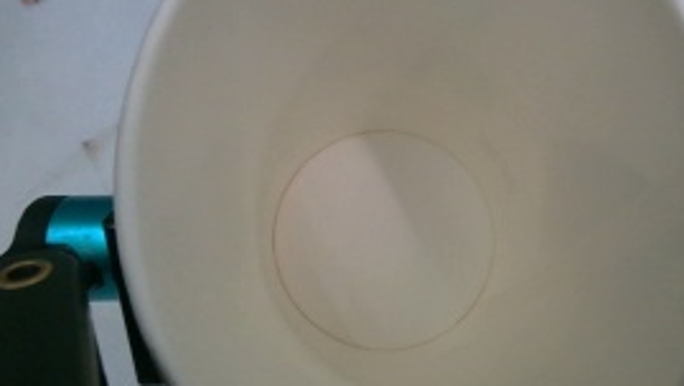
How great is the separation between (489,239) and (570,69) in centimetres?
4.0

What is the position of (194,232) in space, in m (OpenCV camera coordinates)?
(-0.021, 0.006, 0.080)

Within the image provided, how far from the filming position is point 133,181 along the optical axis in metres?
0.069

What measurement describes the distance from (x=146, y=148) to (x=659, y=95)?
0.235 ft

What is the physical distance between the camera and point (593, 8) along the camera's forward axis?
81 mm

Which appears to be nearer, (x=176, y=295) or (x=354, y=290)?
(x=176, y=295)

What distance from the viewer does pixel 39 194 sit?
8.75 inches

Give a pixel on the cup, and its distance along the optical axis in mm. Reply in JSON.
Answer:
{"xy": [428, 199], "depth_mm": 117}

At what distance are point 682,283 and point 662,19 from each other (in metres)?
0.037

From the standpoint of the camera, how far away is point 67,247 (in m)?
0.076

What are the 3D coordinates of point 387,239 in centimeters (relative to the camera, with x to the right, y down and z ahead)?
(1.0, 1.0, 11.6)

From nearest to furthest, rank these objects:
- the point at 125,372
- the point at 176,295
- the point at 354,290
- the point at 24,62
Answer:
the point at 176,295 → the point at 354,290 → the point at 125,372 → the point at 24,62

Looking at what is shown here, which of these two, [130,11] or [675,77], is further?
[130,11]

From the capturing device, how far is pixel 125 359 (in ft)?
0.636

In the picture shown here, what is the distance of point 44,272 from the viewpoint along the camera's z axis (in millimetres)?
69

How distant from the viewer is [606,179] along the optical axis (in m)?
0.086

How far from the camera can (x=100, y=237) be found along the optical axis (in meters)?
0.078

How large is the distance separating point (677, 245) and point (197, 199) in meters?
0.069
